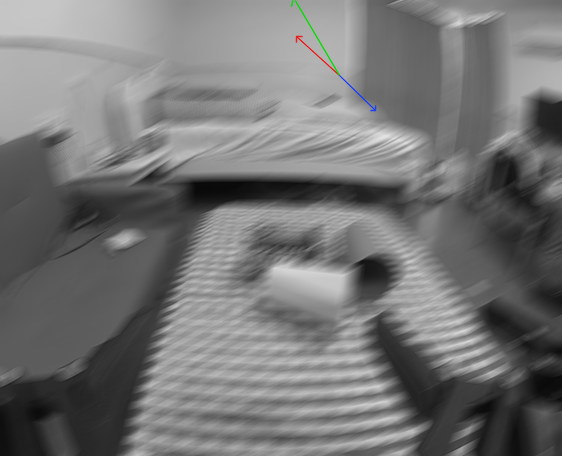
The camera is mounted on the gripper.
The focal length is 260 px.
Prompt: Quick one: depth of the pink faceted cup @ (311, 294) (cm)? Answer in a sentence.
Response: Measured from the camera, the pink faceted cup @ (311, 294) is 26.3 cm away.

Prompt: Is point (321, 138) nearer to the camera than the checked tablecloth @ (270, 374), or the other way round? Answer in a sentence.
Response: Of the checked tablecloth @ (270, 374) and point (321, 138), the one in front from the camera's view is the checked tablecloth @ (270, 374).

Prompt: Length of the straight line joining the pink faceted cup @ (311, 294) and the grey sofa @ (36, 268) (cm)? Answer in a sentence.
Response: The grey sofa @ (36, 268) lies at a distance from the pink faceted cup @ (311, 294) of about 92.9 cm.

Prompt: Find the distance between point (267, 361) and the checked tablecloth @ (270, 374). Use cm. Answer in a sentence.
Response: Point (267, 361) and the checked tablecloth @ (270, 374) are 1.6 cm apart.

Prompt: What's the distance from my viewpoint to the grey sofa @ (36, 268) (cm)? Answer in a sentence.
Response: The grey sofa @ (36, 268) sits 59.8 cm from the camera.

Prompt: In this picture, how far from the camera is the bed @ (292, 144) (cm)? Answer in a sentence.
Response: Looking through the camera, the bed @ (292, 144) is about 161.8 cm away.

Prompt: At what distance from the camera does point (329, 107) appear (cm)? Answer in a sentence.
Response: Point (329, 107) lies at roughly 211.5 cm from the camera.

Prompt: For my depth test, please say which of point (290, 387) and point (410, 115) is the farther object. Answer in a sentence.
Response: Given point (290, 387) and point (410, 115), the farther one from the lens is point (410, 115).

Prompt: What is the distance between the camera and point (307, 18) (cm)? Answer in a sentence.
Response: The depth of point (307, 18) is 240.8 cm.

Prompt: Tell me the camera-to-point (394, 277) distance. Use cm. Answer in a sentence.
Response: From where the picture was taken, point (394, 277) is about 31.1 cm away.

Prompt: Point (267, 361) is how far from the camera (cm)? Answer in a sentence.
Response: The depth of point (267, 361) is 23.5 cm.

